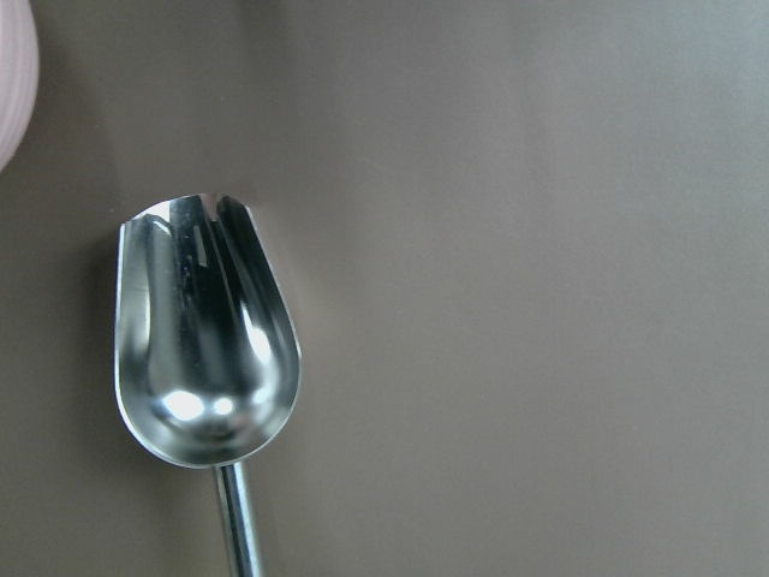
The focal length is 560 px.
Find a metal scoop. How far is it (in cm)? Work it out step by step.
Pixel: (207, 349)
Edge pixels: (115, 385), (298, 385)
Span in the image = 298 - 115 = 183 px
Real span ≈ 9.5 cm
Distance from the camera = focal length · real span / span in the image = 560 · 9.5 / 183 = 29.1 cm
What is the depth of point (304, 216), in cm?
32.6
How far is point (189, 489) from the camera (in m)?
0.341
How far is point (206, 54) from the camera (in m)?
0.310
